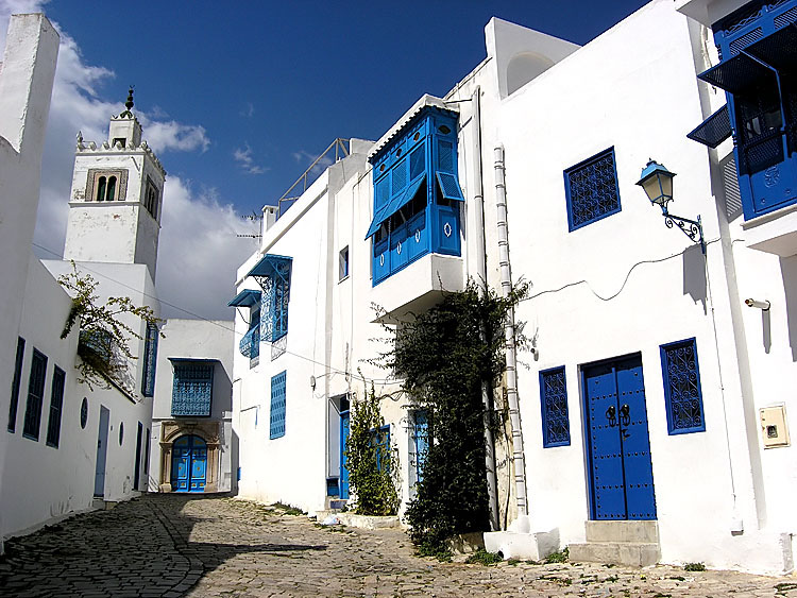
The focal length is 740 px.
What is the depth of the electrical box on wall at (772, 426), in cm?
678.9
